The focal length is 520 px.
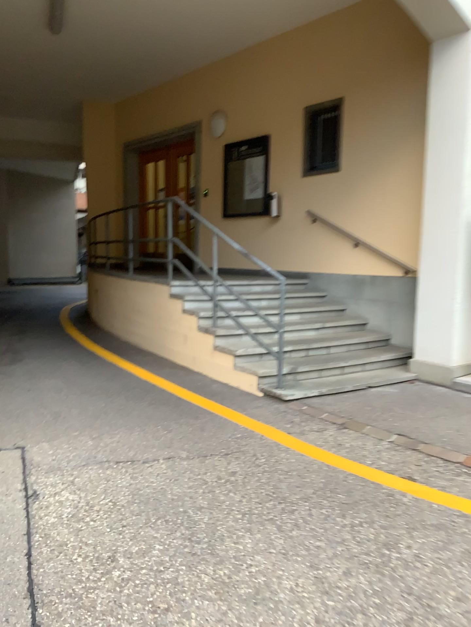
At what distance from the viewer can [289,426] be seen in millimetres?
3857

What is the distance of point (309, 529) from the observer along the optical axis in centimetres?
251

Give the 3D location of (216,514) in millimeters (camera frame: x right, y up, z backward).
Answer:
(-94, -1046, -2613)

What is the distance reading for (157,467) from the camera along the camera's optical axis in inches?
121

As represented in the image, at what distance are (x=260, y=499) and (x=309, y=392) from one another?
183 centimetres

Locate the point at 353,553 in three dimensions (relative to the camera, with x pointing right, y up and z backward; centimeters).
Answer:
(53, -111, -233)

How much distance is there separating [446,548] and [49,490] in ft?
6.54

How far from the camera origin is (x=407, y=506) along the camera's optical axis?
2.74 metres

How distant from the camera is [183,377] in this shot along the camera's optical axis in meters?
4.91

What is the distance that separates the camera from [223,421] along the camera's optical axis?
3.89 m

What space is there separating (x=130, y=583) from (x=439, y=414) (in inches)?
114

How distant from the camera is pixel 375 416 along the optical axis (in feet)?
13.4

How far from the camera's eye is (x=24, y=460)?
3051mm

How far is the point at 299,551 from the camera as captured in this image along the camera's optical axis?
2.34 metres

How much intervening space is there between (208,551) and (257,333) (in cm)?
266

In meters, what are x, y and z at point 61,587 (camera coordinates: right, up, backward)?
(-0.68, -1.11, -2.05)

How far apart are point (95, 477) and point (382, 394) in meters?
2.69
